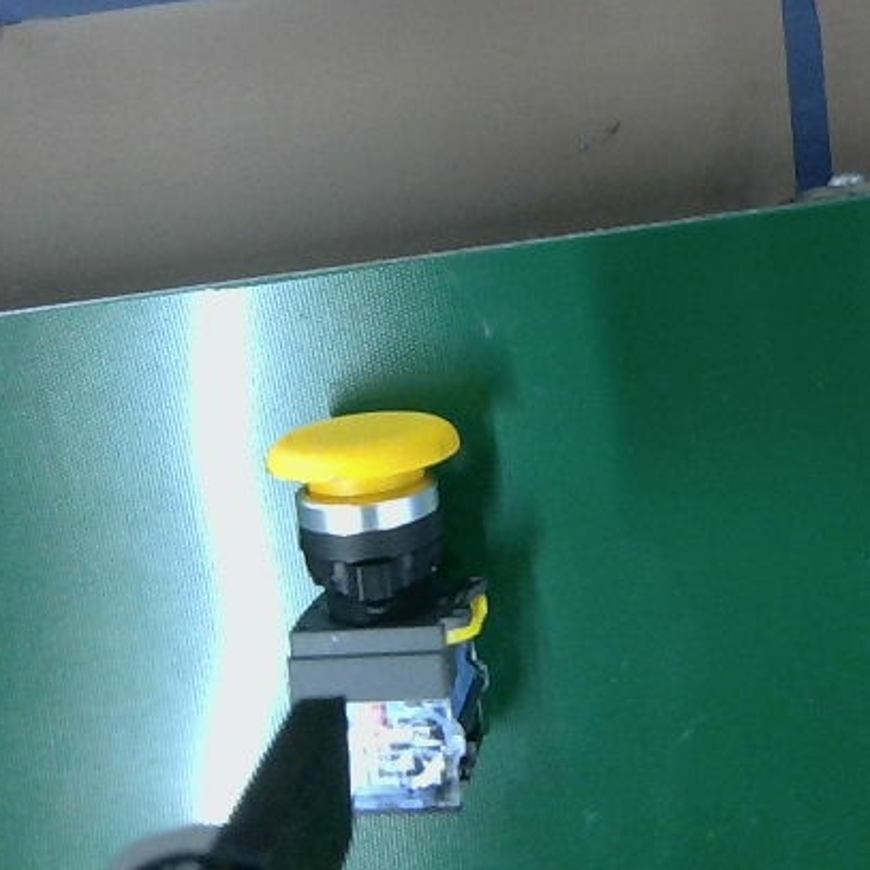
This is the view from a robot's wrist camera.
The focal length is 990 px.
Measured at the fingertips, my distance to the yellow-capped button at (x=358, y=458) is 80 mm.
